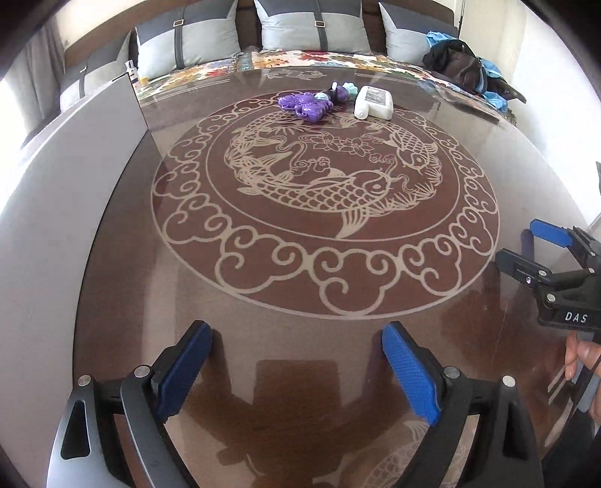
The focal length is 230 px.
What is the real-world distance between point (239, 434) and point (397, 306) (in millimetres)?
111

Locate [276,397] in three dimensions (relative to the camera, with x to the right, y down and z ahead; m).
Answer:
(-0.009, 0.069, 0.101)

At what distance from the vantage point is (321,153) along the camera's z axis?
19.1 centimetres

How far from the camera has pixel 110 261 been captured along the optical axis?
140 mm

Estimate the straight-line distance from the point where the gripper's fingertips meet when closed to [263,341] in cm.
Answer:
2.3

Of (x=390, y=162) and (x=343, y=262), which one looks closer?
(x=343, y=262)

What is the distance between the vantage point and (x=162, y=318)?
0.394ft

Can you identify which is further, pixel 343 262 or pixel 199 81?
pixel 199 81

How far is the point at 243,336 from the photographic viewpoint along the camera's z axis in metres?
0.116

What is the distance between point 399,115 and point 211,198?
10.50 inches

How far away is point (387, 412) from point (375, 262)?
89mm

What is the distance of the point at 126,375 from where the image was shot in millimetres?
101

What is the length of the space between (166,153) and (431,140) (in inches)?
12.10

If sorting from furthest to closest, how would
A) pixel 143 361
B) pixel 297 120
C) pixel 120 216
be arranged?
pixel 297 120 > pixel 120 216 > pixel 143 361

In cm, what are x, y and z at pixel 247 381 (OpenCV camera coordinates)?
(-2.4, 6.2, 10.5)

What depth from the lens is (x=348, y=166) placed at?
183mm

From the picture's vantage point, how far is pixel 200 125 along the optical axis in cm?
23.2

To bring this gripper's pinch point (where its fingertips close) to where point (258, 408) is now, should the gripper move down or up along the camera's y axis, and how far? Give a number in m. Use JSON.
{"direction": "down", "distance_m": 0.039}

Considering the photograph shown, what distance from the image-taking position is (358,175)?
0.177 m

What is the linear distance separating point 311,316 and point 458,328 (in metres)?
0.095

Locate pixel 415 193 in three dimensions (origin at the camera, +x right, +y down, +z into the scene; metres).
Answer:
(0.101, -0.056, 0.168)

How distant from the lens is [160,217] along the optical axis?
159 millimetres

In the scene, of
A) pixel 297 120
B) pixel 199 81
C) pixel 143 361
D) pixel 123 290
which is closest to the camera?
pixel 143 361

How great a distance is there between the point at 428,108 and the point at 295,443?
0.454m

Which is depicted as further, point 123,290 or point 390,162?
point 390,162

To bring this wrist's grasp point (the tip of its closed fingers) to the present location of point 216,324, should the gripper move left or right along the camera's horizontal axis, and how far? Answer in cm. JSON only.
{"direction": "left", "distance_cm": 4.3}

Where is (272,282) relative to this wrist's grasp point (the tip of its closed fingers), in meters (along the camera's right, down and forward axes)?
(-0.012, -0.022, 0.001)
